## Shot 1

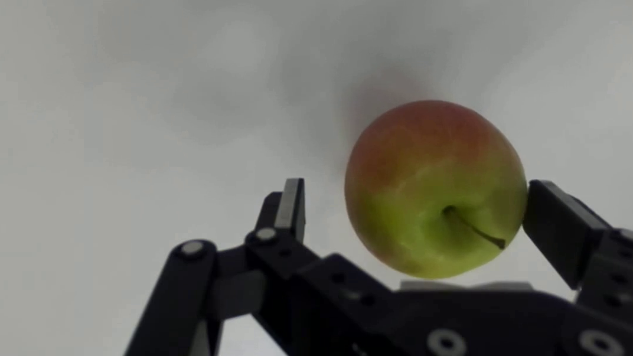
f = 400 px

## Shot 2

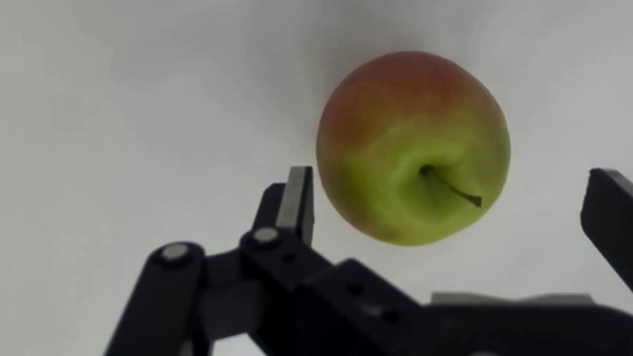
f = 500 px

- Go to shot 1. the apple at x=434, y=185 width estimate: 63 millimetres.
